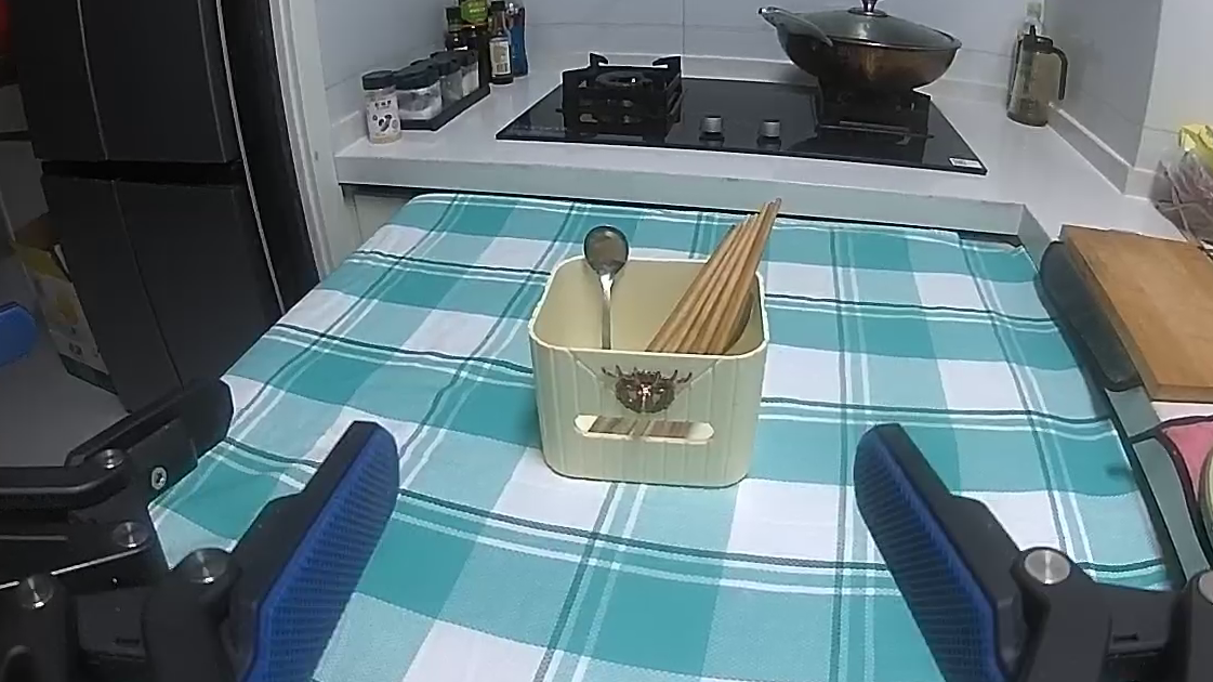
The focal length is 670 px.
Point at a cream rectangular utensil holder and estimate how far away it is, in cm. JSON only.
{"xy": [619, 414], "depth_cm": 44.2}
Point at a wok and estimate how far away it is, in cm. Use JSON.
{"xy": [859, 48], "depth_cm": 91.1}
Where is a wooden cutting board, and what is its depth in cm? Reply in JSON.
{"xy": [1142, 277], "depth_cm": 55.3}
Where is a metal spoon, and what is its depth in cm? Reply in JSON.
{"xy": [607, 248], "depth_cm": 51.6}
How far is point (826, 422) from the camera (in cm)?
52.5
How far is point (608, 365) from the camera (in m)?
0.425
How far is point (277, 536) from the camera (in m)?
0.085
